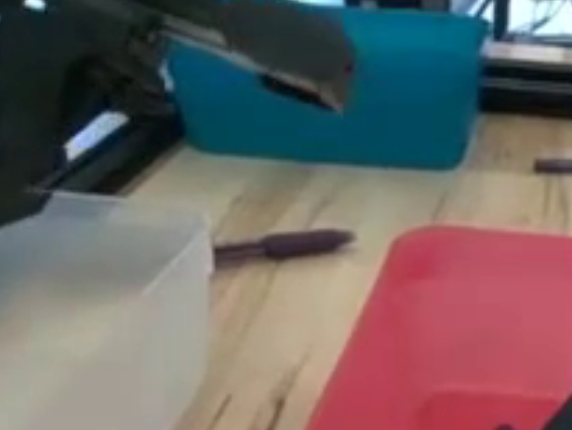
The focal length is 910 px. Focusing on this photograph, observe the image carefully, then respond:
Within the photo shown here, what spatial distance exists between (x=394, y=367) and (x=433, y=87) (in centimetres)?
24.7

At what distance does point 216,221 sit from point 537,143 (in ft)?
0.72

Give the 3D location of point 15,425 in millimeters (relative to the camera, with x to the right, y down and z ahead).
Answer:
(-91, 74, 346)

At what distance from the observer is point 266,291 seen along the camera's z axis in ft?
1.40

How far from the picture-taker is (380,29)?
2.045 ft

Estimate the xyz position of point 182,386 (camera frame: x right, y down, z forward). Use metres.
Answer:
(-0.035, 0.062, 0.344)

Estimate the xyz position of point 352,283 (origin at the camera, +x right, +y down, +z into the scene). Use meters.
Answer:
(0.032, 0.032, 0.431)

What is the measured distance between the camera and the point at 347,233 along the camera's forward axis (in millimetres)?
465

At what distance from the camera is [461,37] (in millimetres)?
605

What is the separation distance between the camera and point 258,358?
379mm

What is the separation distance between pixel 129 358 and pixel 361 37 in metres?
0.38

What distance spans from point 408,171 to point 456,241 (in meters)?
0.22

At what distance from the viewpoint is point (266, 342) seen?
1.277 feet

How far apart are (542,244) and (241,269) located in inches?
6.74

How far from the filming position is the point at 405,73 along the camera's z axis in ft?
1.71

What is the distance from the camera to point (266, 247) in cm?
45.7

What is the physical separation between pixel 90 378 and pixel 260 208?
0.799 ft

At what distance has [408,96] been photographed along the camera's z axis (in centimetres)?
52.6
